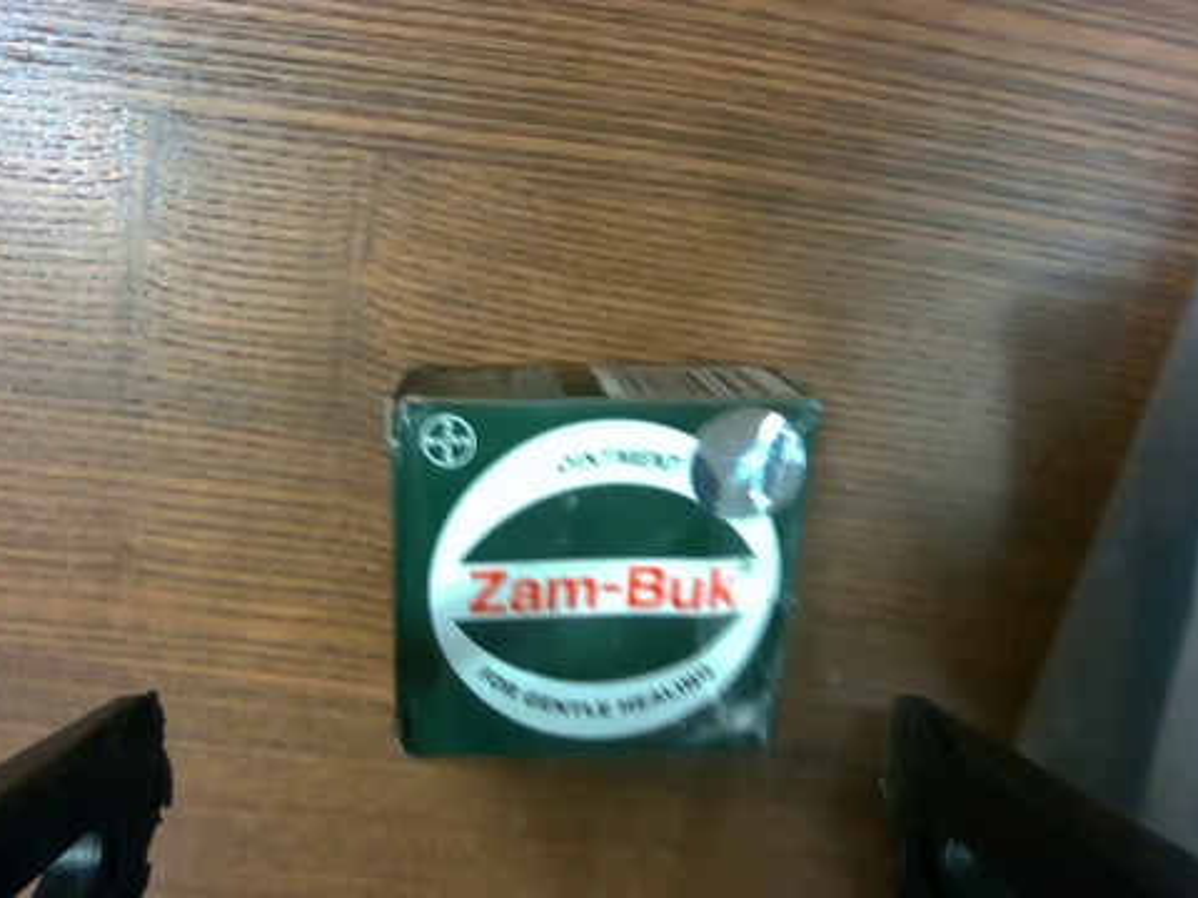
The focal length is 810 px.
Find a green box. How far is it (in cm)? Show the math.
Position in the image: (602, 482)
Edges: (395, 560), (797, 560)
Size in the image = 797 - 395 = 402 px
Real size ≈ 6.3 cm
Distance from the camera = focal length × real size / size in the image = 810 × 6.3 / 402 = 12.7 cm
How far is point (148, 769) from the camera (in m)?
0.093
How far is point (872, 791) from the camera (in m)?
0.174
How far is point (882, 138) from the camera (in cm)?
13.8
